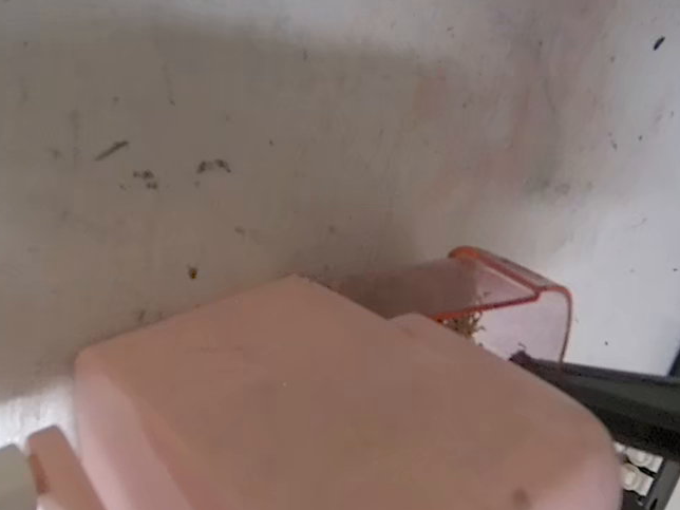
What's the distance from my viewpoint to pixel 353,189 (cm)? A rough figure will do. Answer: 16 cm.
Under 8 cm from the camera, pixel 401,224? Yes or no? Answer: No.
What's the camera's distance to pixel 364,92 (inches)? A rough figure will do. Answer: 6 in.
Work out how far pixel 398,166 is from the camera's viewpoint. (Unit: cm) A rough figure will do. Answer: 17 cm.
